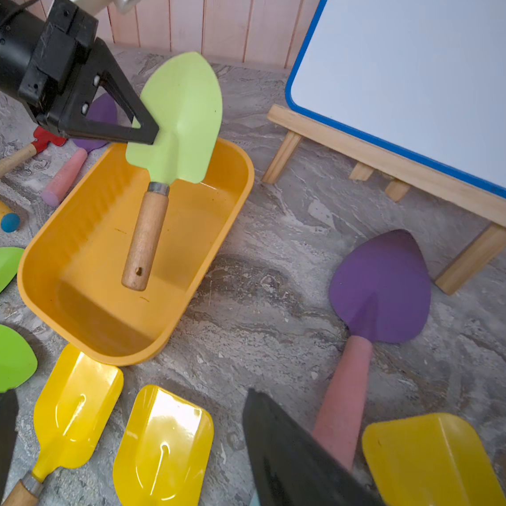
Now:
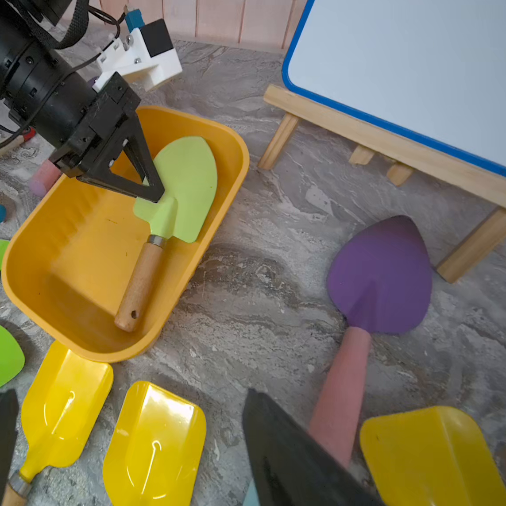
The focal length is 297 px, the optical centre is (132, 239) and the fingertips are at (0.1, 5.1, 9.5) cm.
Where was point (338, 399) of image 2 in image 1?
[340, 405]
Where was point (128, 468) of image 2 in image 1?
[137, 470]
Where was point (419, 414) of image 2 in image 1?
[420, 420]
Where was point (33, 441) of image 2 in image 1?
[45, 442]
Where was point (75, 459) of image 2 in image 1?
[86, 461]
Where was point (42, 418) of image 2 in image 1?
[53, 420]
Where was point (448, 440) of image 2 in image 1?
[448, 446]
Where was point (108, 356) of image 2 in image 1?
[118, 359]
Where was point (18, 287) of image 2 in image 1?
[32, 292]
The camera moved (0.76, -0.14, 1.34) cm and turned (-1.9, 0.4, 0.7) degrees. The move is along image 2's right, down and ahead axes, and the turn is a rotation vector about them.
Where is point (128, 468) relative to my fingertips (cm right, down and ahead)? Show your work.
Match in image 1: (137, 470)
Lens distortion: small
Without the rotation = (137, 470) rotated by (1.9, -0.4, -0.7) degrees = (138, 454)
Parallax in y = 454 - 468 = -14 px
Pixels from centre = 454 - 239 = 215 px
Depth = (focal length · move down - pixels from centre · move ahead) / parallax = (297 · (-0.14) - 215 · 1.34) / (-14) = (-41.58 - 288.1) / (-14) = -329.68 / (-14) = 23.5 cm
Right of the camera ≈ -0.3 cm
Down from the camera ≈ 16.9 cm
From the fingertips = (right, down, depth) - fingertips = (-0.3, 16.9, 23.5) - (0.1, 5.1, 9.5) = (-0.4, 11.8, 14.0) cm
Would closing now pinch that exact spot? no
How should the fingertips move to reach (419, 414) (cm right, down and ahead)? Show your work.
Match in image 1: (420, 420)
Lens distortion: small
Without the rotation = (420, 420) rotated by (1.9, -0.4, -0.7) degrees = (413, 402)
Parallax in y = 402 - 414 = -12 px
Pixels from centre = 402 - 239 = 163 px
Depth = (focal length · move down - pixels from centre · move ahead) / parallax = (297 · (-0.14) - 163 · 1.34) / (-12) = (-41.58 - 218.42) / (-12) = -260 / (-12) = 21.7 cm
Right of the camera ≈ 21.1 cm
Down from the camera ≈ 11.9 cm
From the fingertips = (right, down, depth) - fingertips = (21.1, 11.9, 21.7) - (0.1, 5.1, 9.5) = (21.0, 6.8, 12.2) cm
Would closing now pinch that exact spot? no
